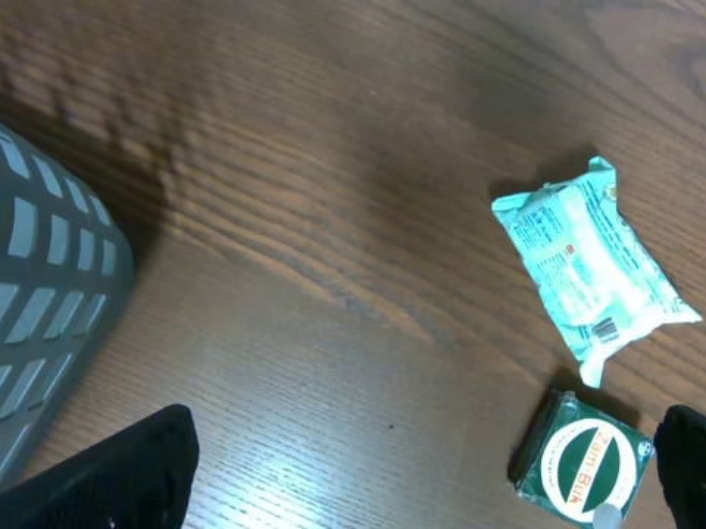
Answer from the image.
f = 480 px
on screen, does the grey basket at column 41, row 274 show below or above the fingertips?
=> The grey basket at column 41, row 274 appears above the fingertips in the camera image.
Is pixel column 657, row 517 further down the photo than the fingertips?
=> Yes.
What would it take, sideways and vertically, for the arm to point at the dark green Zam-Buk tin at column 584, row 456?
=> Correction is 92 mm to the right and 143 mm down.
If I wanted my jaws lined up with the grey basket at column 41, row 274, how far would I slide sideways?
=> About 144 mm to the left.
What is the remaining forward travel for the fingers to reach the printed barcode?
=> Estimated 157 mm.
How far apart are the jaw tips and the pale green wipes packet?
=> Roughly 207 mm.
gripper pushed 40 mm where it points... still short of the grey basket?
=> Yes
